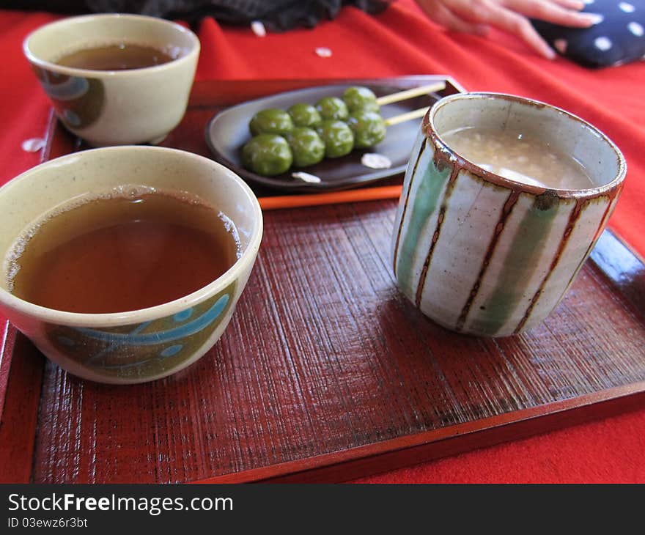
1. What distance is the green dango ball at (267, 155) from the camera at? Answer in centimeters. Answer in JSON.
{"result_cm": 51.4}
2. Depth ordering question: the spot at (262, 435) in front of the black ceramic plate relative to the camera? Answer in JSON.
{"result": true}
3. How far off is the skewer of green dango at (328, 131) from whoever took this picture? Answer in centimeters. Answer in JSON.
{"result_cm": 54.4}
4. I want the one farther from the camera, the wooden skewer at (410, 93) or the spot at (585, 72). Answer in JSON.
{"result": "spot at (585, 72)"}
